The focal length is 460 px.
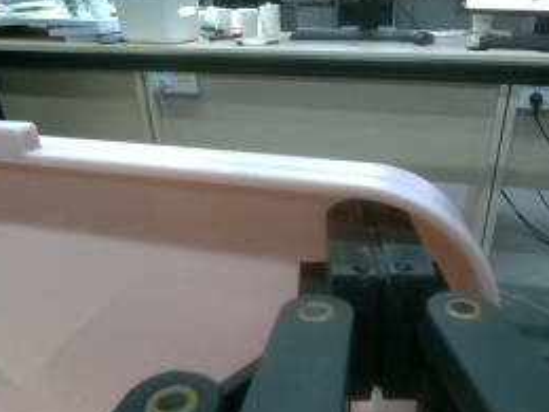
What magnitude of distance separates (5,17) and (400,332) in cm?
213.3

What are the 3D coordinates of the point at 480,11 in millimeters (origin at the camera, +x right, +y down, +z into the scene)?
(664, -628, 1413)

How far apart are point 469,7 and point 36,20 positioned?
5.013ft

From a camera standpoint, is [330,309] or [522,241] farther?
[522,241]

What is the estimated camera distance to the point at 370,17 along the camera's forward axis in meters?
1.88

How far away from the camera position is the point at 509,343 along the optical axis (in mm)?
59

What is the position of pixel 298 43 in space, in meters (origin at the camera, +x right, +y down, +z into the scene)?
(0.081, -0.518, 1.458)

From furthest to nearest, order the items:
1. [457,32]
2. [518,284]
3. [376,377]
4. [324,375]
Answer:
[457,32] > [518,284] > [376,377] > [324,375]

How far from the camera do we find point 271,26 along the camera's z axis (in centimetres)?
163.9

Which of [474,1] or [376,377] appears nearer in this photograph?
[376,377]

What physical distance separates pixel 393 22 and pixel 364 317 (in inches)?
81.26

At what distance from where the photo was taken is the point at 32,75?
171.7 cm

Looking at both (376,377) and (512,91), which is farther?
(512,91)

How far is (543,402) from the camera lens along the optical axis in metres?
0.05

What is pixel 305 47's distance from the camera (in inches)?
53.71

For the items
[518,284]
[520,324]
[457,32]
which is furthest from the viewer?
[457,32]

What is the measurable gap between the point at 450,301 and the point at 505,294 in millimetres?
1537

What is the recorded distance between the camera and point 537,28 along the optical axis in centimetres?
147.1

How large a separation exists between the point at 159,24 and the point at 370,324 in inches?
62.35

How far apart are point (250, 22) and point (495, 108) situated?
2.883 feet

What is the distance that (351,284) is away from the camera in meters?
0.08

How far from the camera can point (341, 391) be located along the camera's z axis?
5.4 cm

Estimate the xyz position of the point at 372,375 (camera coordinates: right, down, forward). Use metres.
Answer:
(0.017, 0.030, 0.079)
